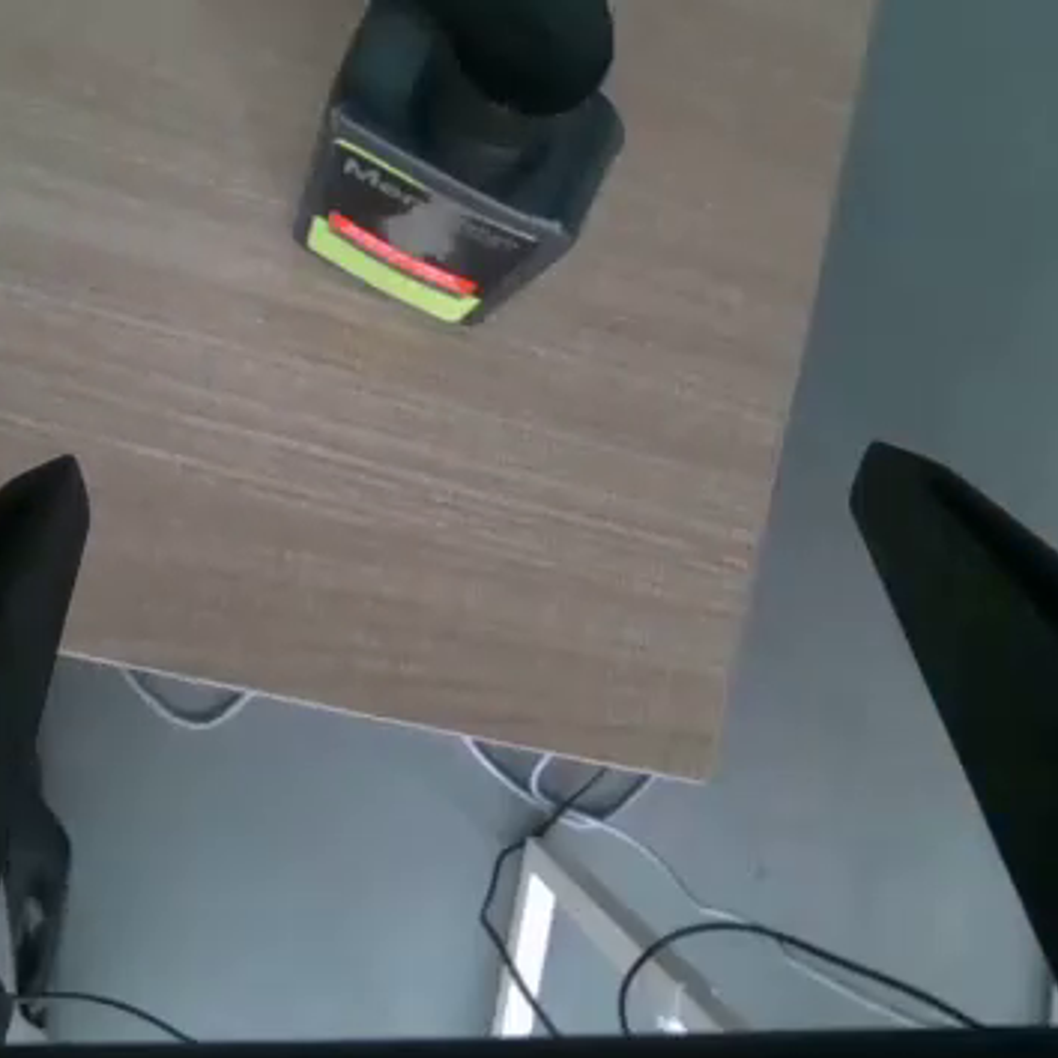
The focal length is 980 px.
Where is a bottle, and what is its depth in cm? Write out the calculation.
Location: (470, 124)
Opposite edges: (327, 104), (600, 182)
Span in the image = √((600 − 327)² + (182 − 104)²) = 284 px
Real span ≈ 6.2 cm
Distance = focal length × real span / span in the image = 980 × 6.2 / 284 = 21.4 cm
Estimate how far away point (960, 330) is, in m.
1.191
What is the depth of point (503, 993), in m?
1.052
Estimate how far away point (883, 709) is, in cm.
118.4
